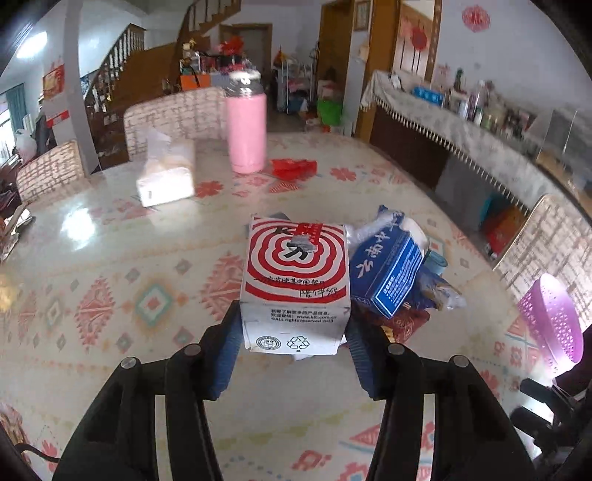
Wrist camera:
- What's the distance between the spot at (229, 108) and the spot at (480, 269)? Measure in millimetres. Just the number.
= 468
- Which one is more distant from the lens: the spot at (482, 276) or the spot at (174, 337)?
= spot at (482, 276)
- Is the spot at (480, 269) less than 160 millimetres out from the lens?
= no
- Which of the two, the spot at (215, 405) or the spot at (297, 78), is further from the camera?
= spot at (297, 78)
